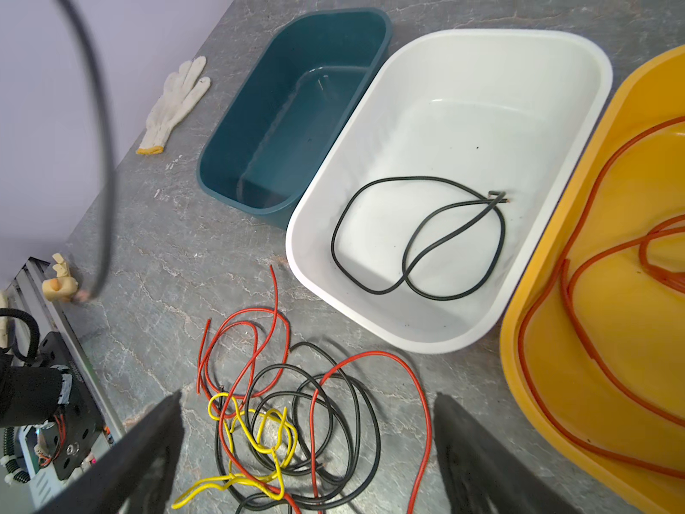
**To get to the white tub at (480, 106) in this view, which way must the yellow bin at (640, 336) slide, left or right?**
Left

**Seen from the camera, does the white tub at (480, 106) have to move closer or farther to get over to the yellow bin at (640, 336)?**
Closer

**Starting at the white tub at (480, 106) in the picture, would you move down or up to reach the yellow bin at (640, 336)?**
Down

